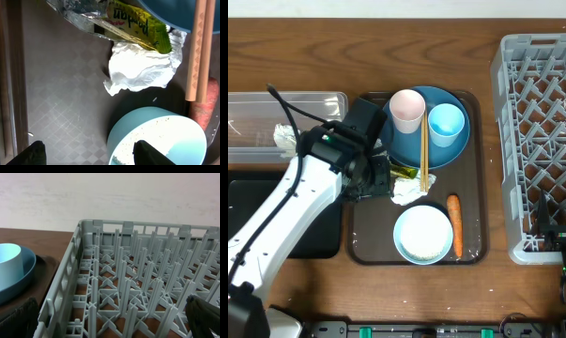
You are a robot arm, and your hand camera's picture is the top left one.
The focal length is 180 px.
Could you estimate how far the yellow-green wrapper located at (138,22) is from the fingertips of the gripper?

12.8 centimeters

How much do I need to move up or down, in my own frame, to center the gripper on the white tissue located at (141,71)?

up 1.0 centimeters

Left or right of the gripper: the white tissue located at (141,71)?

right

